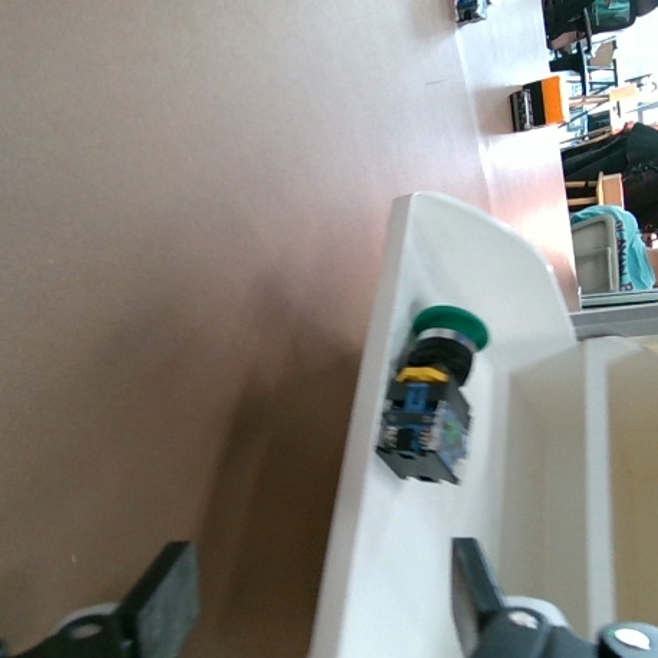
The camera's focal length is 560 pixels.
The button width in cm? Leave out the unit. 3.6
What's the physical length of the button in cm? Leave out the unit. 8.3
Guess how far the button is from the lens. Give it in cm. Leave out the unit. 23.2
